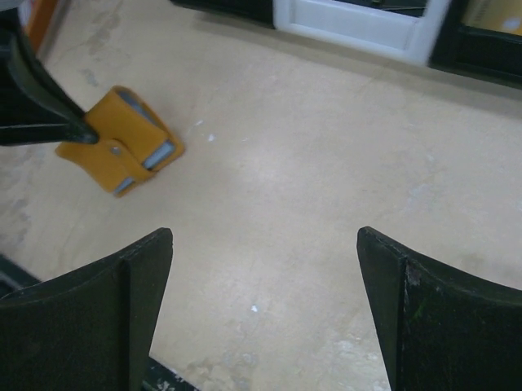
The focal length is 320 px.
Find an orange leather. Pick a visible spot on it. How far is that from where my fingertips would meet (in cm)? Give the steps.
Where the fingertips would meet: pixel (263, 233), depth ≈ 15.0 cm
Orange leather: pixel (129, 138), depth ≈ 29.8 cm
Forward = object depth - fingertip depth = 29.8 - 15.0 = 14.8 cm
Right of the fingertips ≈ -12.7 cm
Down from the fingertips ≈ -7.3 cm
Total distance = sqrt(forward^2 + right^2 + down^2) = sqrt(14.8^2 + (-12.7)^2 + (-7.3)^2) = 20.8 cm
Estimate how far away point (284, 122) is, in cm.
28.3
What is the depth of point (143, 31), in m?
0.355
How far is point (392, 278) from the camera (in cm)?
10.8
